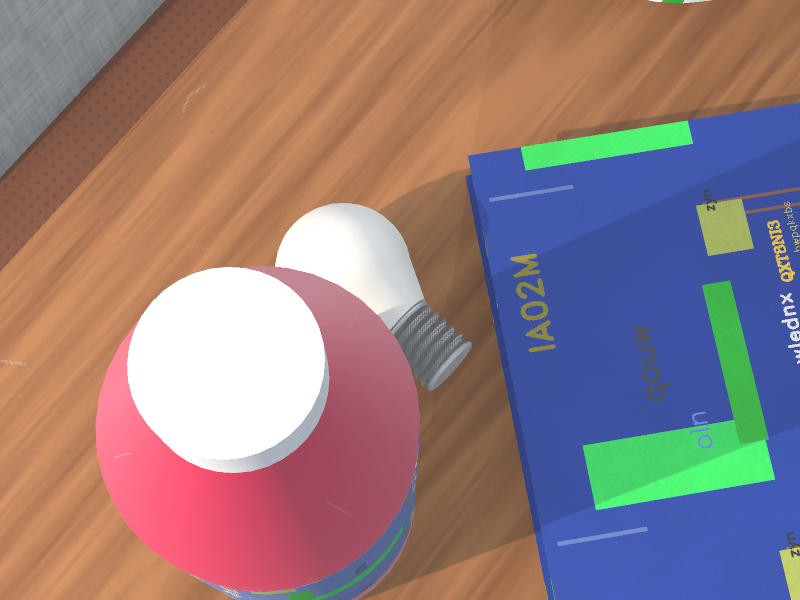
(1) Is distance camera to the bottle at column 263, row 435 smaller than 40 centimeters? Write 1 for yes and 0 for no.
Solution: 1
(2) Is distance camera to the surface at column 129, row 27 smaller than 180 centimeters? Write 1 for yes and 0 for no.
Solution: 1
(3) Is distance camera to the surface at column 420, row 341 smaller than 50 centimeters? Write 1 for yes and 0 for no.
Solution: 1
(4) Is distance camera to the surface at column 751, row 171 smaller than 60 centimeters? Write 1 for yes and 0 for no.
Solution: 1
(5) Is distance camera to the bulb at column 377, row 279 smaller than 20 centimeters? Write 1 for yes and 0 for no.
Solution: 0
